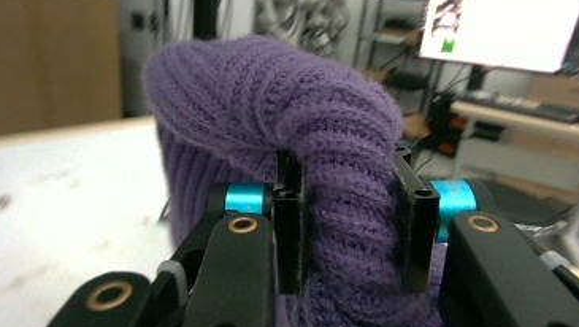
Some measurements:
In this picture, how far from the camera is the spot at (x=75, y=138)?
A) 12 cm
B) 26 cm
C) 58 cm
C
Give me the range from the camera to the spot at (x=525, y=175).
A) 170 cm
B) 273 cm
A
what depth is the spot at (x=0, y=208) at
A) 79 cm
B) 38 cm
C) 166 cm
B
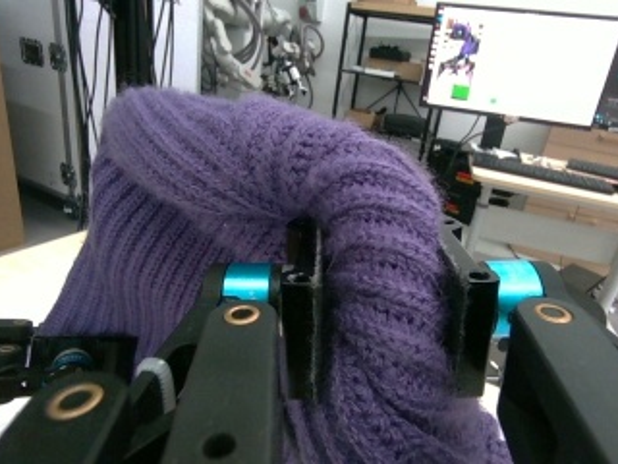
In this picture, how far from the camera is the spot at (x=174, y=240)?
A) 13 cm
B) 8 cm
A
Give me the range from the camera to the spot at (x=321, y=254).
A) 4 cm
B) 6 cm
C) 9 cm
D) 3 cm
C
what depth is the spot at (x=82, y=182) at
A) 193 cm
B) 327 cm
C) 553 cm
A
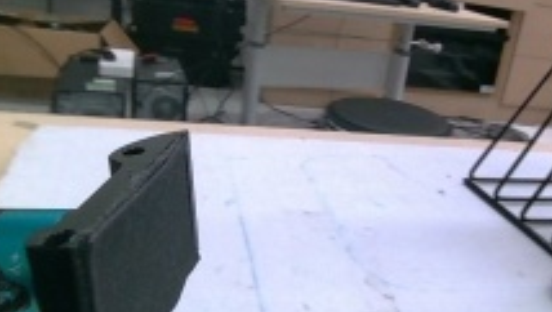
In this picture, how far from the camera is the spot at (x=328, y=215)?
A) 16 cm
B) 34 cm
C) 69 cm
B
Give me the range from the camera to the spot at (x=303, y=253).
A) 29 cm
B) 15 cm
A
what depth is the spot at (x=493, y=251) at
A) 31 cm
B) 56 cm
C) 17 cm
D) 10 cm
A
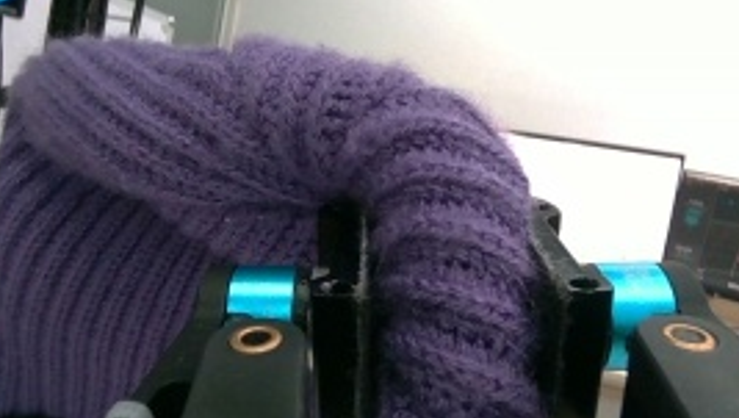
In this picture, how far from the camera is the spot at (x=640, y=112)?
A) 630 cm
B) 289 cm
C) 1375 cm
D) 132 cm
B
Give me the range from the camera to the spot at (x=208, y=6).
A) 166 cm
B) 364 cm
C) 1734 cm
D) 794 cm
B
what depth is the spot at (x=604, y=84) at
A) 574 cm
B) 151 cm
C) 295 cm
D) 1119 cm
C
